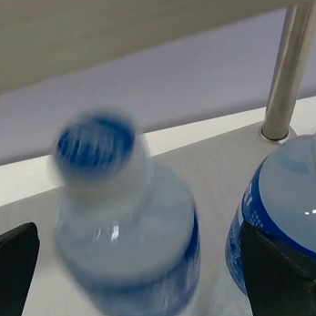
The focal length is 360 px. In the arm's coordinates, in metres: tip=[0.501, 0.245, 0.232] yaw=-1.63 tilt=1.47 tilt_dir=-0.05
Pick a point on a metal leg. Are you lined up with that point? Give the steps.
Metal leg: pixel (291, 68)
Spot straight below the gripper: (137, 233)
Offset right in the picture ≈ 0.107 m
Offset up in the picture ≈ 0.171 m
Picture right, in the arm's axes = (cos(yaw), sin(yaw)) = (cos(-1.63), sin(-1.63)) = (-0.059, -0.998)
Picture up, in the arm's axes = (-sin(yaw), cos(yaw)) = (0.998, -0.059)
Move = offset right * picture right + offset up * picture up = 0.107 * (-0.059, -0.998) + 0.171 * (0.998, -0.059) = (0.164, -0.117) m
New position = tip + move = (0.501, 0.245) + (0.164, -0.117) = (0.665, 0.128) m
Distance to move = sqrt(0.164^2 + (-0.117)^2) = 0.201 m
Lined up (within 0.02 m)? 0.201 >= 0.02, so no
